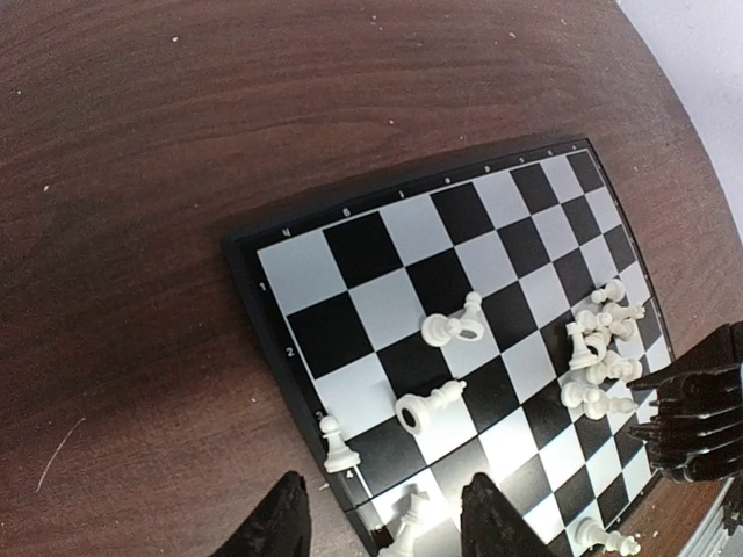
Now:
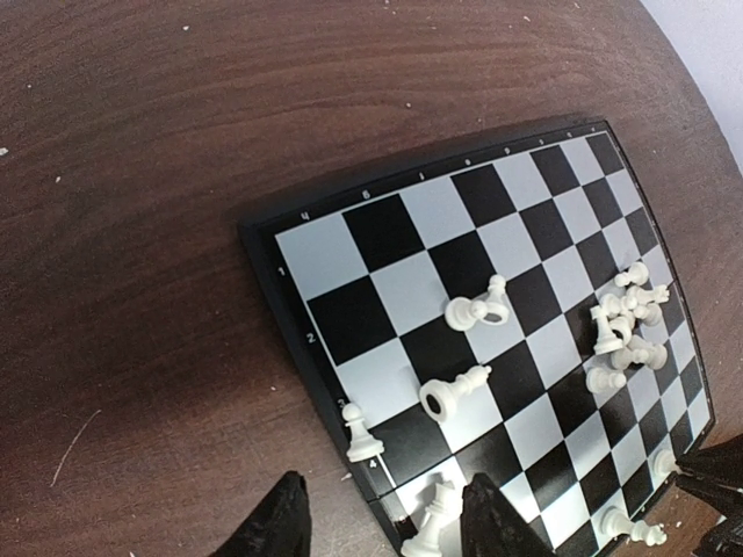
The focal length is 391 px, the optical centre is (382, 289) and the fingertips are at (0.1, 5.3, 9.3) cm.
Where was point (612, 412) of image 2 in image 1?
[587, 426]
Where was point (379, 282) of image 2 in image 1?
[357, 298]
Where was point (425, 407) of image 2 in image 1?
[400, 420]
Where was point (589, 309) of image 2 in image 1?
[564, 325]
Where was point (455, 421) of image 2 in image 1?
[430, 434]
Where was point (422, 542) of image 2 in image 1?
[398, 551]
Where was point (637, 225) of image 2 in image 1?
[616, 242]
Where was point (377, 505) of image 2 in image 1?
[354, 514]
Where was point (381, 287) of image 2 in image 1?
[359, 303]
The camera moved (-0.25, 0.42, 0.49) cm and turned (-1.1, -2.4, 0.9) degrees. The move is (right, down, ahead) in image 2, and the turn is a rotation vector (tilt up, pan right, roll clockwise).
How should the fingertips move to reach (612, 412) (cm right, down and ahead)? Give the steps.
In image 1: (587, 426)
Lens distortion: too large to triangulate
Depth by eye ~ 20.7 cm
Right of the camera ~ 14.3 cm
Down from the camera ~ 7.7 cm
Offset = (right, down, depth) - fingertips = (14.3, 7.7, 20.7) - (0.1, 5.3, 9.3) = (14.2, 2.4, 11.4) cm
Would closing now pinch that exact spot? no
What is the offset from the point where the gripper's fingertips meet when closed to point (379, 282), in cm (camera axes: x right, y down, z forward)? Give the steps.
In image 1: (357, 298)
Lens distortion: small
With the camera's turn undone = (357, 298) rotated by (1.1, 2.4, -0.9) degrees = (374, 291)
Disparity in y = 291 - 282 = 9 px, too small to triangulate
Depth by eye ~ 18.0 cm
Right of the camera = (x - centre x) * depth / focal length = (379 - 382) * 18.0 / 391 = -0.1 cm
Down from the camera = (y - centre y) * depth / focal length = (282 - 289) * 18.0 / 391 = -0.3 cm
Offset = (right, down, depth) - fingertips = (-0.1, -0.3, 18.0) - (0.1, 5.3, 9.3) = (-0.2, -5.6, 8.7) cm
Would closing now pinch that exact spot? no
